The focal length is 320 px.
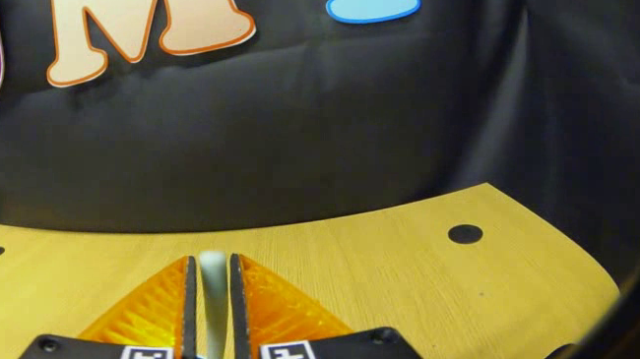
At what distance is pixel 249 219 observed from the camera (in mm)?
532

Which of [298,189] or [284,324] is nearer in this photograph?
[284,324]

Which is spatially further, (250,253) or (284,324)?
(250,253)

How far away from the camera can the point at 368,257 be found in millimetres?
420

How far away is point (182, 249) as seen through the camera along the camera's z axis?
17.62 inches

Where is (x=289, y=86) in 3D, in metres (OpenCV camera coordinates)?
(-0.043, -0.164, 0.474)

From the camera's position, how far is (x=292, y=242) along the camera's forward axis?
0.469m

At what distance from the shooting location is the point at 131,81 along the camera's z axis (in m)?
0.417

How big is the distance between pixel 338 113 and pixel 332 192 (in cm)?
14.9

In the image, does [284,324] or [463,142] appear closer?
[284,324]

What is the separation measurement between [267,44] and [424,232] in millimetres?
406

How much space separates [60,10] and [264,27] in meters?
0.375

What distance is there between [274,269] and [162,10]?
48.1cm

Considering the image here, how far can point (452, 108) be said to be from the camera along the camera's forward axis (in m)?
0.549

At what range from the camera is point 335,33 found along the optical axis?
46.2 centimetres

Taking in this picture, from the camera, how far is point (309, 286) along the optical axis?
1.223 feet

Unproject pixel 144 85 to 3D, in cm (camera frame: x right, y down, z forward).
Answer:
(-27.5, -16.9, 42.4)
